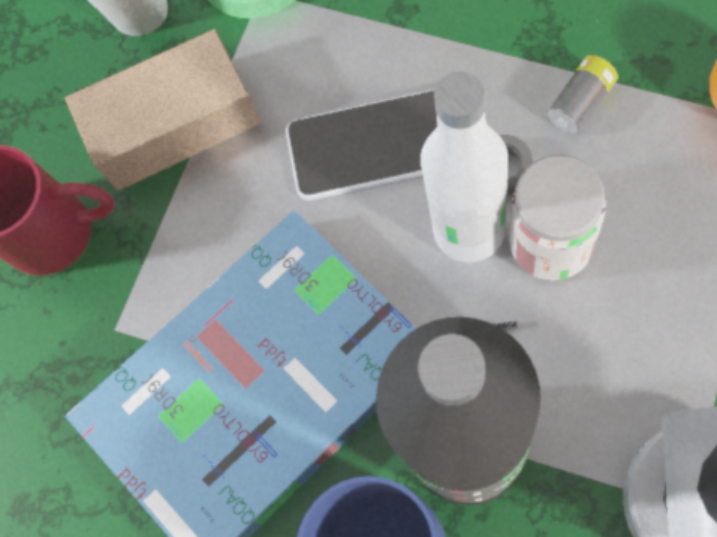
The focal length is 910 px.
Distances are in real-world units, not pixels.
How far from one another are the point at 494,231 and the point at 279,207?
0.194 meters

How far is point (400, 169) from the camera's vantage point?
2.528 feet

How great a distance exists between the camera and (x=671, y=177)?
2.437ft

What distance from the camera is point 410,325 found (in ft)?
2.314

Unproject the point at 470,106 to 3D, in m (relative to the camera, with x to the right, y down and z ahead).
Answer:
(0.066, -0.096, 0.533)

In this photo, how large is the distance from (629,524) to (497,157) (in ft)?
0.949

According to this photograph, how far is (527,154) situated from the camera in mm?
747

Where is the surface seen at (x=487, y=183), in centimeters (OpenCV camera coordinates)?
(8.7, -5.8, 60.8)

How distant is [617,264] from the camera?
28.62 inches

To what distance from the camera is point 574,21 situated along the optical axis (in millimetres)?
801

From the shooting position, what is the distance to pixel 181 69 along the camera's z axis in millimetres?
779

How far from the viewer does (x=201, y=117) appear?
0.764 m

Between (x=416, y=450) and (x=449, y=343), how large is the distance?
0.259 ft

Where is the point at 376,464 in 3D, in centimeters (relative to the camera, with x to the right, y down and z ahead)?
(1.4, 15.2, 70.7)

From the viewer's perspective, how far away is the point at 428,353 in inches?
16.15
